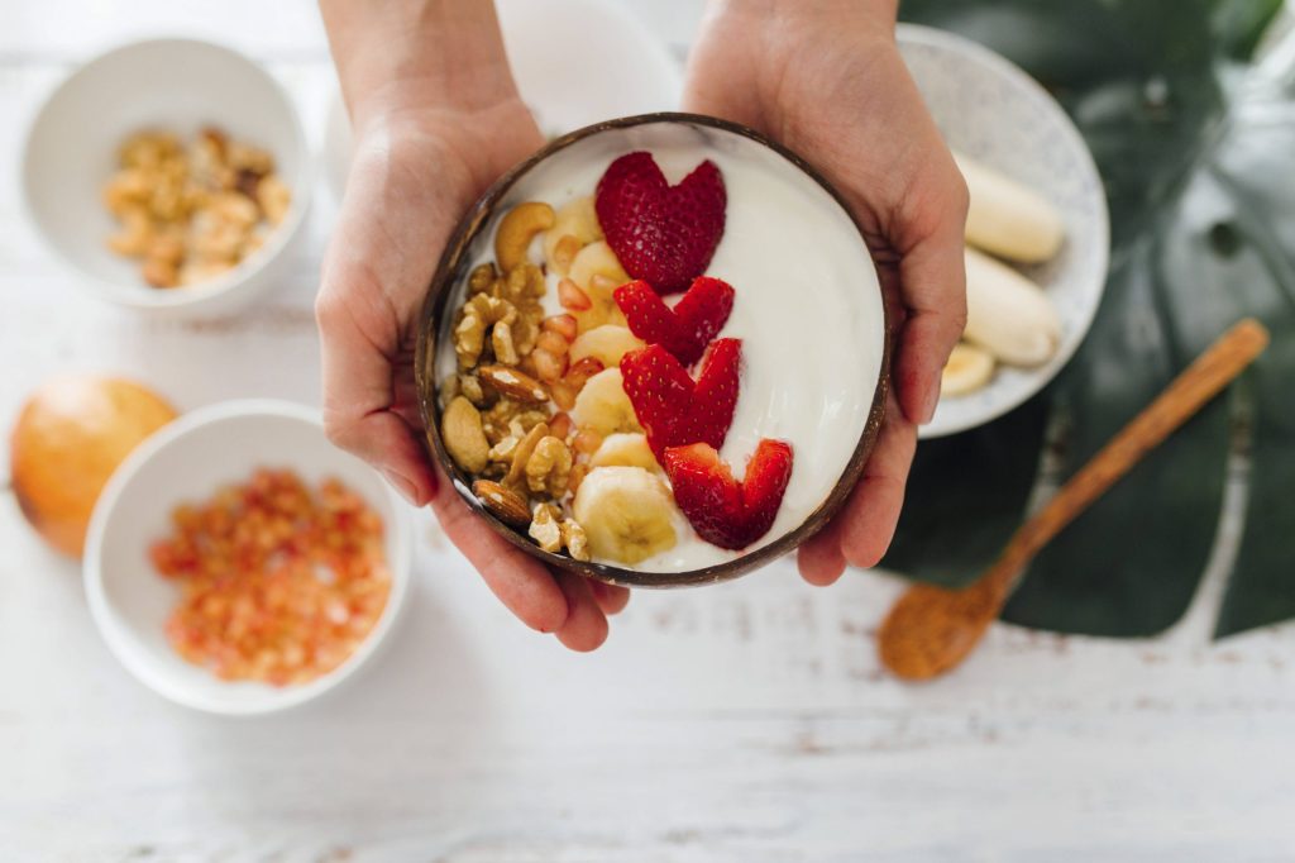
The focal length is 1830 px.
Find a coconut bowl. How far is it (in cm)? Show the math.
Location: (706, 144)
Endpoints: (496, 182), (861, 471)
Apparent size = sqrt((861 - 496)**2 + (471 - 182)**2) = 466 px
Physical size ~ 13.7 cm
Distance = focal length * physical size / apparent size = 1830 * 13.7 / 466 = 53.8 cm
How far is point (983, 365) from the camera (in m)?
0.653
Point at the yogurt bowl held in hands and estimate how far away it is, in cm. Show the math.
Location: (656, 352)
Endpoints: (493, 527), (820, 180)
Apparent size = sqrt((820 - 493)**2 + (527 - 180)**2) = 477 px
Physical size ~ 13.8 cm
Distance = focal length * physical size / apparent size = 1830 * 13.8 / 477 = 52.9 cm
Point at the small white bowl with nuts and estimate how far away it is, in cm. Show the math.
Location: (170, 176)
Endpoints: (33, 119), (300, 233)
Apparent size = sqrt((300 - 33)**2 + (233 - 119)**2) = 290 px
Physical size ~ 11.1 cm
Distance = focal length * physical size / apparent size = 1830 * 11.1 / 290 = 70.0 cm
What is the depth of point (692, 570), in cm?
52.0
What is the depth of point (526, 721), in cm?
66.8
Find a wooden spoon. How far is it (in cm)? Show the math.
Location: (975, 605)
Endpoints: (890, 667), (1258, 325)
Apparent size = sqrt((1258 - 890)**2 + (667 - 325)**2) = 502 px
Physical size ~ 18.3 cm
Distance = focal length * physical size / apparent size = 1830 * 18.3 / 502 = 66.7 cm
